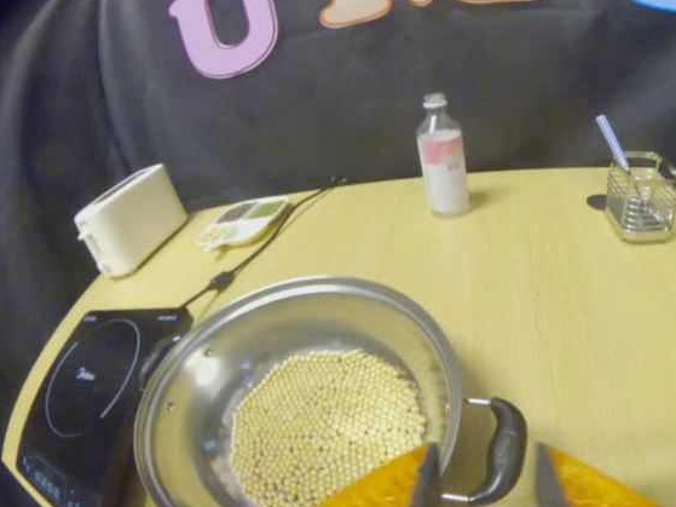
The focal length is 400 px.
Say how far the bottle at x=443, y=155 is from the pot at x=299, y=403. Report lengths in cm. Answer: My estimate is 37.7cm.
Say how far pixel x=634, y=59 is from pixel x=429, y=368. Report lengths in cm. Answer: My estimate is 61.3cm.
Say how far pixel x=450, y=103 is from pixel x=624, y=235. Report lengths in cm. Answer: My estimate is 37.4cm.
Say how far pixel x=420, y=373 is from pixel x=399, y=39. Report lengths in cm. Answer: My estimate is 56.0cm.
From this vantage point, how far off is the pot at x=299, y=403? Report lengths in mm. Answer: 323mm, roughly.
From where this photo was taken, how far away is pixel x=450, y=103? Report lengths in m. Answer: 0.586m or so.
